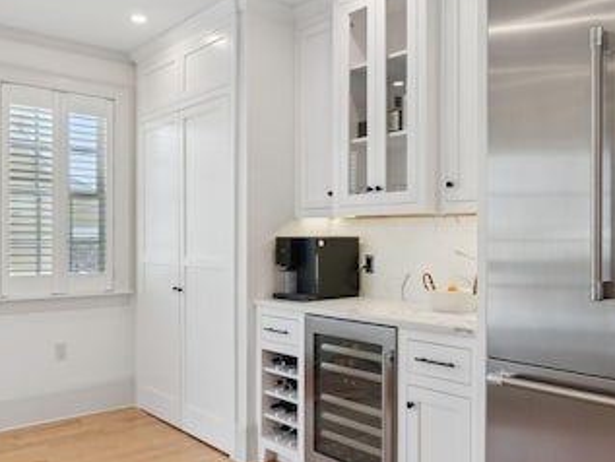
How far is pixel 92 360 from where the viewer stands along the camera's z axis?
4.57 meters

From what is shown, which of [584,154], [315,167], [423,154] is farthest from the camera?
[315,167]

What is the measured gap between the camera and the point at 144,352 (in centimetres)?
465

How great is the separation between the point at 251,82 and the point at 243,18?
39 centimetres

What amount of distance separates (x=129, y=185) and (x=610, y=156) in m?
3.64

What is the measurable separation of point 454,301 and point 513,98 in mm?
1033

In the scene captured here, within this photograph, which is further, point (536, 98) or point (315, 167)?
point (315, 167)

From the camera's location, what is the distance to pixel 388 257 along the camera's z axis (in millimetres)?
3663

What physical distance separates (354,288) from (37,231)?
7.62ft

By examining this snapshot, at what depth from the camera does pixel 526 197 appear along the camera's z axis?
2.27 m

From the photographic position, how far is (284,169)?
3.78 metres

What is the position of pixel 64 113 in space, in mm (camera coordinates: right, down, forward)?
(-1791, -863, 4467)

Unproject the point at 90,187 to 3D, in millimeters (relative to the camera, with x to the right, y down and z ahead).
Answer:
(-1651, -329, 4589)

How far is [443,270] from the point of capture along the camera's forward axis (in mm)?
3350

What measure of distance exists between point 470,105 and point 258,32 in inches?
57.7

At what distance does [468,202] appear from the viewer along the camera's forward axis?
9.42 feet

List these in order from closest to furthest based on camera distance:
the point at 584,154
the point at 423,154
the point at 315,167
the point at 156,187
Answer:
the point at 584,154 → the point at 423,154 → the point at 315,167 → the point at 156,187

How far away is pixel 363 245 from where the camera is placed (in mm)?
3811

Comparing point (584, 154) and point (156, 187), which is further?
point (156, 187)

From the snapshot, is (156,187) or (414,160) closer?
(414,160)

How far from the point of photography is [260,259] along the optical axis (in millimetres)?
3681

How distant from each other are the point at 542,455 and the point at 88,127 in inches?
150

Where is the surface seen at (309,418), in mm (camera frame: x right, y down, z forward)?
(7, 1010, 3267)
